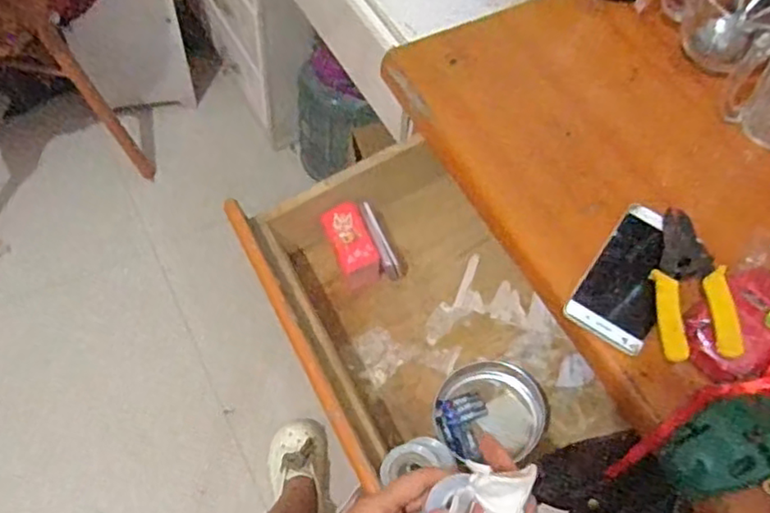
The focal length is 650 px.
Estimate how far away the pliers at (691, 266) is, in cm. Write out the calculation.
Edge pixels: (663, 216), (689, 358)
Actual size across the view ≈ 12.2 cm
Apparent size = sqrt((689 - 663)^2 + (358 - 216)^2) = 144 px
Distance = focal length * actual size / apparent size = 650 * 12.2 / 144 = 55.1 cm
